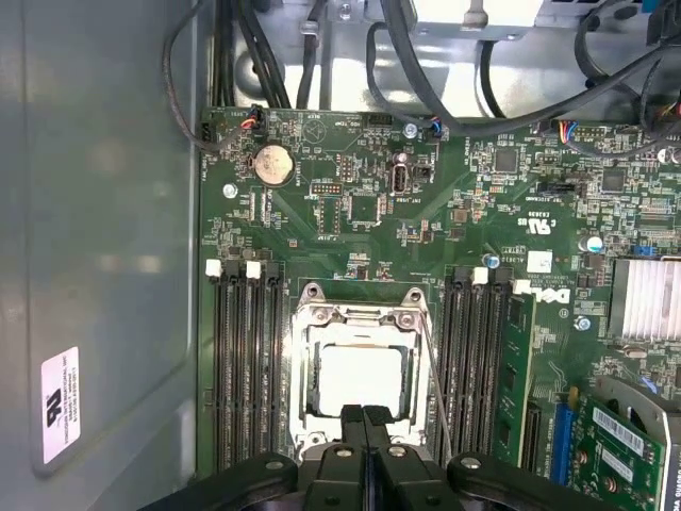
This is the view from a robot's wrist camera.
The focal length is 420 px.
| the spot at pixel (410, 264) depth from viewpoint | 23.4 cm |
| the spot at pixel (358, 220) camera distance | 23.2 cm |
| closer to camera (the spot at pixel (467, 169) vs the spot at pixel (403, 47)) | the spot at pixel (403, 47) |
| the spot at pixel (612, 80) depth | 20.4 cm |
